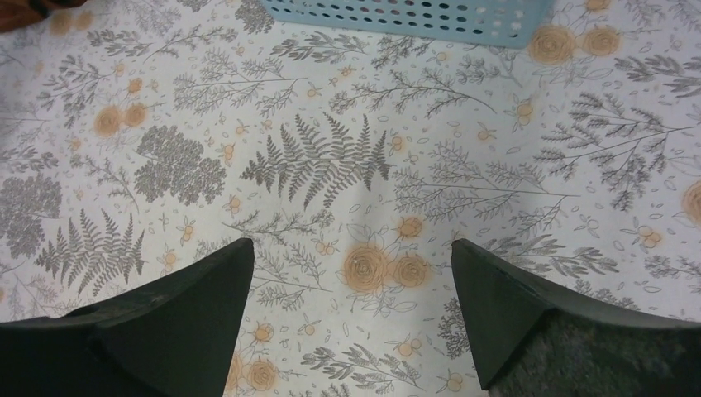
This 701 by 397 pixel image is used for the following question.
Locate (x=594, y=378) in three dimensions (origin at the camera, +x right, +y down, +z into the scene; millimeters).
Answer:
(42, 30, 62)

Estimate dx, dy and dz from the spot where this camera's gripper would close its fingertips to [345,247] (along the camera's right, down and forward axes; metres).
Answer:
(-0.007, 0.025, 0.190)

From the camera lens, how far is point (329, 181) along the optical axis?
35.5cm

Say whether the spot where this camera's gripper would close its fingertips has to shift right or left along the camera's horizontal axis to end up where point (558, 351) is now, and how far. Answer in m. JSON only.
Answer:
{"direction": "right", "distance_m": 0.042}

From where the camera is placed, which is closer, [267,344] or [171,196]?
[267,344]

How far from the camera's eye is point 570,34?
1.055ft

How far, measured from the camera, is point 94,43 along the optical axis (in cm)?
46.5

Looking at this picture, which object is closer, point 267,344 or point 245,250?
point 245,250

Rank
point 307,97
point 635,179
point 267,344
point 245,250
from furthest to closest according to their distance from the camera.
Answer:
point 307,97, point 267,344, point 635,179, point 245,250

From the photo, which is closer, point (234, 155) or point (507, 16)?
point (507, 16)

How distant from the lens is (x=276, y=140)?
0.376 meters

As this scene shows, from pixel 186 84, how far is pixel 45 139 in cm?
21.2

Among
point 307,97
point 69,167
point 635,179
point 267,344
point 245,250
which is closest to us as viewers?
point 245,250

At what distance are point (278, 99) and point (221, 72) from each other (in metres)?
0.085

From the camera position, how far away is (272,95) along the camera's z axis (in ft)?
1.269

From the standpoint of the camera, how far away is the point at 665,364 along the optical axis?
0.165 feet

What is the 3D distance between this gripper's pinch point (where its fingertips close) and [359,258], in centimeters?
18.8

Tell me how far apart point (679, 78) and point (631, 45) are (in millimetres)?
47

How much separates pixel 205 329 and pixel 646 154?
34.9 cm

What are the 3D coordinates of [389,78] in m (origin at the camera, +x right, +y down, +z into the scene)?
(0.036, -0.124, 0.357)

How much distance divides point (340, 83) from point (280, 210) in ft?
0.472

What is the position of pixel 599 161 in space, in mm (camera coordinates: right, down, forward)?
(207, -35, 299)

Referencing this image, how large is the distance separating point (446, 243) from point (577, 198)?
114mm

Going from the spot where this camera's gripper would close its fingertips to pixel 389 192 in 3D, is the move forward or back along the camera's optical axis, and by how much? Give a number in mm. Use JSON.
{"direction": "forward", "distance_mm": 189}

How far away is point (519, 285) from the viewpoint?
0.092 meters

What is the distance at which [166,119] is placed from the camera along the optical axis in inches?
16.37

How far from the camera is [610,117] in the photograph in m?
0.302
